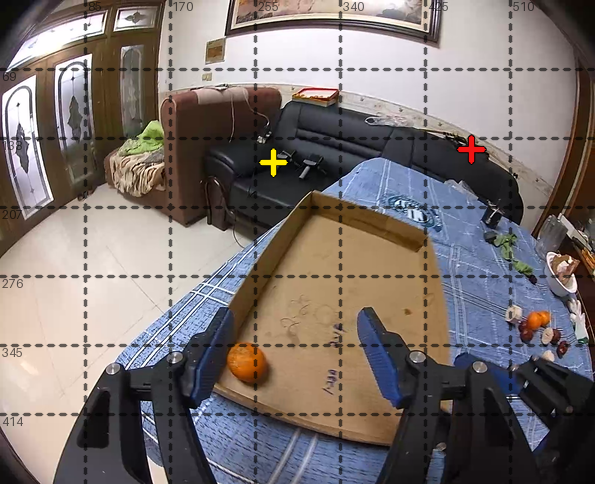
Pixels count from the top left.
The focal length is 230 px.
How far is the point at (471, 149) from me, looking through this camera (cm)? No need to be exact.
About 109 cm.
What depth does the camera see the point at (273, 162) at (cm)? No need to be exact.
About 140 cm.
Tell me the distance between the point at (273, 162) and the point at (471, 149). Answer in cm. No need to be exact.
About 137 cm.
